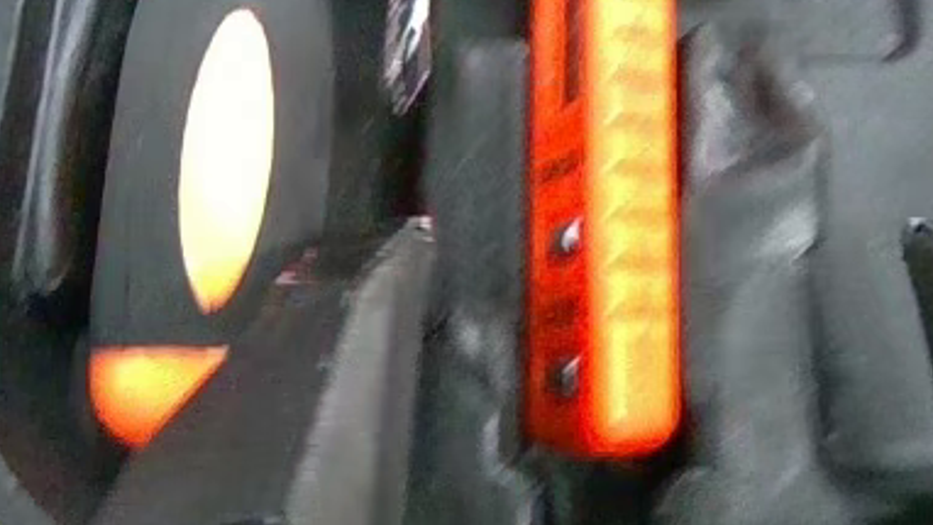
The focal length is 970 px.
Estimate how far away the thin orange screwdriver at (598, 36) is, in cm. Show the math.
True span ≈ 1.7 cm
Edges: (531, 36), (677, 36)
Span in pixels = 677 − 531 = 146 px
Distance = focal length × true span / span in pixels = 970 × 1.7 / 146 = 11.3 cm
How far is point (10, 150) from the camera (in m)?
0.104
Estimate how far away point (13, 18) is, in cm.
10.6
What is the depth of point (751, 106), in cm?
11.0
